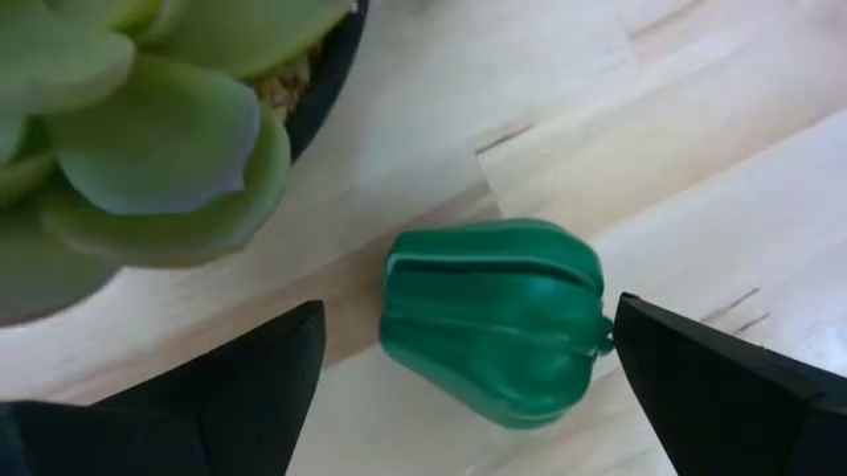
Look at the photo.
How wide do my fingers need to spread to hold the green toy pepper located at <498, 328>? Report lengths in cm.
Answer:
Just about 5.8cm.
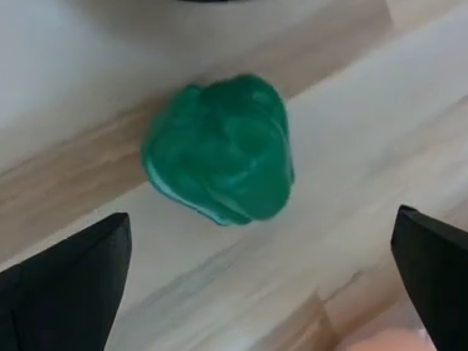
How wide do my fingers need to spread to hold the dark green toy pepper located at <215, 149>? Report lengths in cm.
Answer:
Just about 4.7cm.
